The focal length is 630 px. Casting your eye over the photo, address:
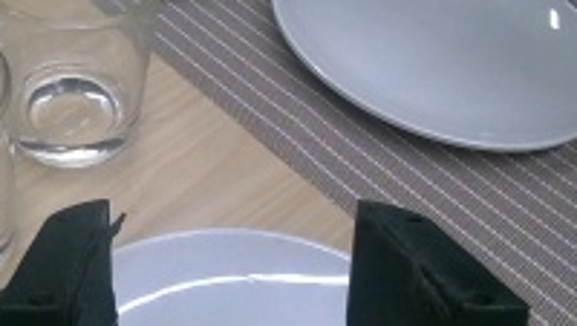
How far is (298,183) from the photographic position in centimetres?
30.8

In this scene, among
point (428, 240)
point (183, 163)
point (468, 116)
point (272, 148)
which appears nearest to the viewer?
point (428, 240)

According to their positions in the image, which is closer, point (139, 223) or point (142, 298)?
point (142, 298)

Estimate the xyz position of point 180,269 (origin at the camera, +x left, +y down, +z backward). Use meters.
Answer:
(0.042, 0.042, -0.239)

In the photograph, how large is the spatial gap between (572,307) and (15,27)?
263 millimetres

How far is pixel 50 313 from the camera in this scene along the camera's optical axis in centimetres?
6.9

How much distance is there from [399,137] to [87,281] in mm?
281

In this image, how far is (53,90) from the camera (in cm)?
24.1

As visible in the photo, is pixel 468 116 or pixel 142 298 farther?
pixel 468 116

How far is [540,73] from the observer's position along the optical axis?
402mm

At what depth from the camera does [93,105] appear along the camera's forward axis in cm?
25.3

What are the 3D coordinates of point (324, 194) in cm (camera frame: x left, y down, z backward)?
(-1.6, 1.6, -30.7)

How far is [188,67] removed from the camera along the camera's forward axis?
1.131 feet

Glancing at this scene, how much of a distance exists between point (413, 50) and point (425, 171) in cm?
9.1

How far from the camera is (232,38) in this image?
14.56 inches

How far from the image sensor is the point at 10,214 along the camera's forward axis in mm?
223

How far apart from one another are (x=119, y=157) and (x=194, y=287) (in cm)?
8.5

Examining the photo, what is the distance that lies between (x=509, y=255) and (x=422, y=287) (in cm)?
24.3

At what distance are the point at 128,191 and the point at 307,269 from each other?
8.9cm

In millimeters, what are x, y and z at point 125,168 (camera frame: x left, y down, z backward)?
(77, 3, -287)

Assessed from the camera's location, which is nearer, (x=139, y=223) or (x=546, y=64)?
(x=139, y=223)

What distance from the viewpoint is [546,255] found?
12.44 inches

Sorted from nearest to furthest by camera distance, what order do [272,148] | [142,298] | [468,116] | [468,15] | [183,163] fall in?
[142,298]
[183,163]
[272,148]
[468,116]
[468,15]
